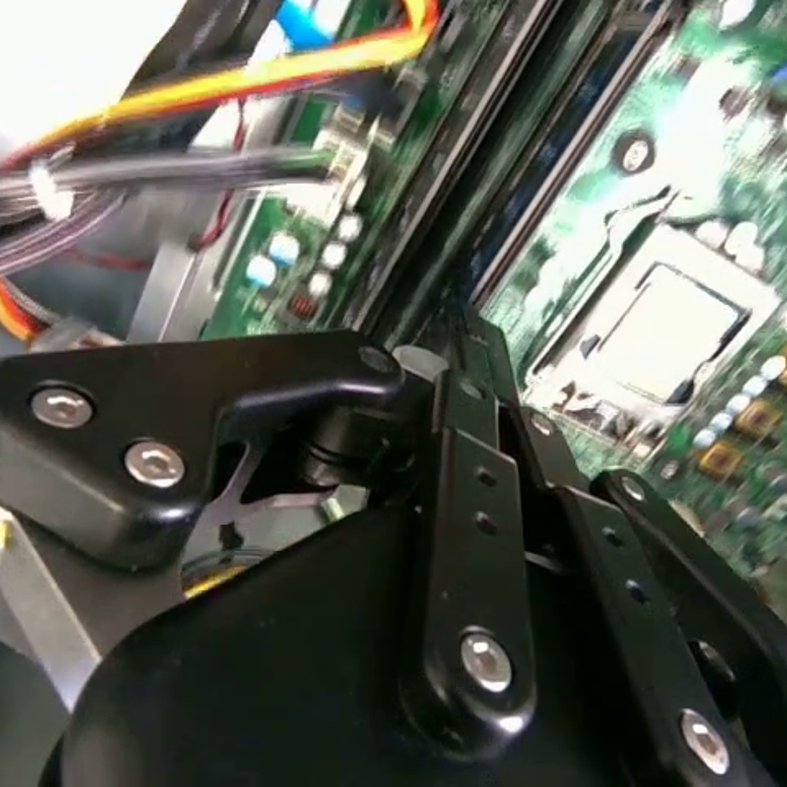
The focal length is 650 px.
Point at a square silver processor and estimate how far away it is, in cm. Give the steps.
Location: (671, 312)
Edges: (571, 419), (721, 256)
Size in the image = √((721 − 571)² + (419 − 256)²) = 222 px
True size ≈ 6.4 cm
Depth = focal length × true size ÷ size in the image = 650 × 6.4 ÷ 222 = 18.7 cm
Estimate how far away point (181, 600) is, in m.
0.073
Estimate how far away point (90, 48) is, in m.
0.173
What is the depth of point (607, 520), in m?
0.099
